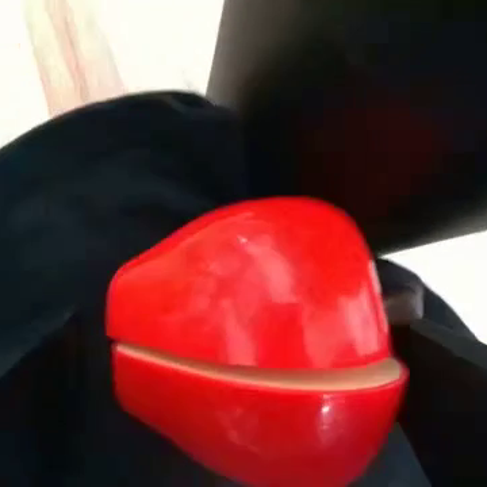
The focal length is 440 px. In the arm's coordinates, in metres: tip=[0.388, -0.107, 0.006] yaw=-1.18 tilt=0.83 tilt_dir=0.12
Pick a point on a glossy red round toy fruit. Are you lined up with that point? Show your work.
Glossy red round toy fruit: pixel (250, 355)
Where the gripper would land if it went straight down: (232, 321)
Error right in the image ≈ -0.007 m (as if seen from straight overhead; perspective puts the point's pixel right of the landing spot)
Error up in the image ≈ -0.014 m
Image right, in the arm's axes = (cos(yaw), sin(yaw)) = (cos(-1.18), sin(-1.18)) = (0.381, -0.925)
Image up, in the arm's axes = (-sin(yaw), cos(yaw)) = (0.925, 0.381)
Move = error right × image right + error up × image up = -0.007 × (0.381, -0.925) + (-0.014) × (0.925, 0.381) = (-0.016, 0.001) m
Target = tip + move = (0.388, -0.107) + (-0.016, 0.001) = (0.372, -0.106) m
Distance to move = √((-0.016)² + 0.001²) = 0.016 m
Lined up (within 0.02 m)? 0.016 < 0.02, so yes
